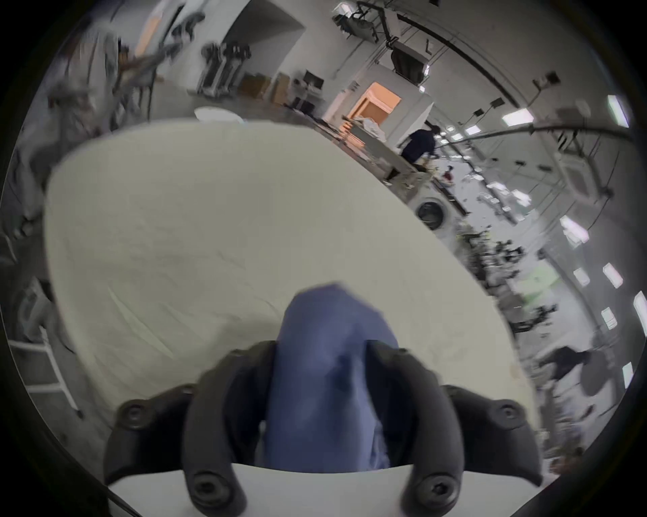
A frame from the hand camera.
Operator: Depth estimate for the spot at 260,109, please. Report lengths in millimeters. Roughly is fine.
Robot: 2874 millimetres
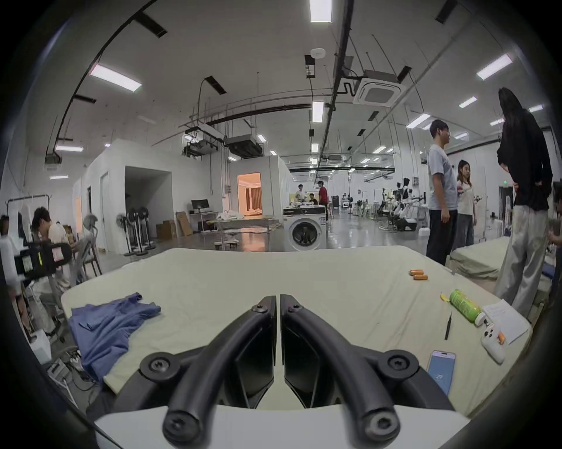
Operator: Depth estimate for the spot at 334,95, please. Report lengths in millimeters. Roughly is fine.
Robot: 3240 millimetres
